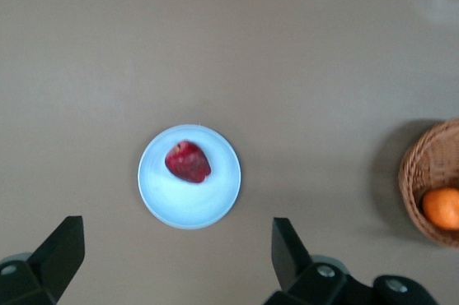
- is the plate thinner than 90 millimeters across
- no
